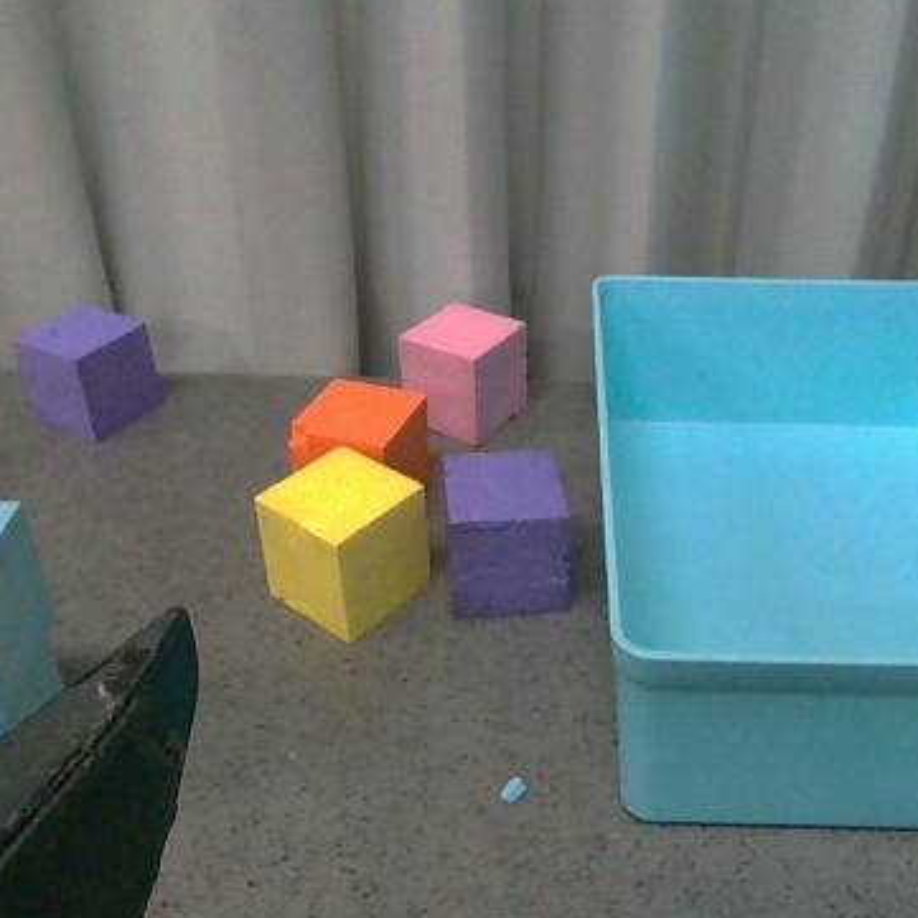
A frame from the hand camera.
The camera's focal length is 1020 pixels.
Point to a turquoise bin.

(916,766)

